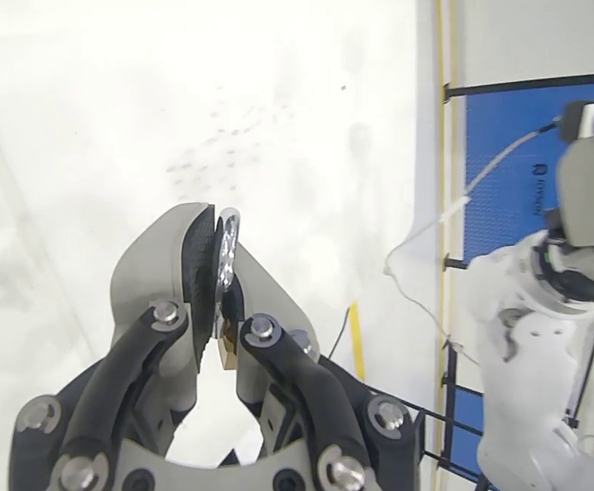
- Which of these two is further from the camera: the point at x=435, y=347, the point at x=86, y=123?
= point at x=435, y=347
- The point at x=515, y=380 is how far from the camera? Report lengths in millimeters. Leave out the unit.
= 428
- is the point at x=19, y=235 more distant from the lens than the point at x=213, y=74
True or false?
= false
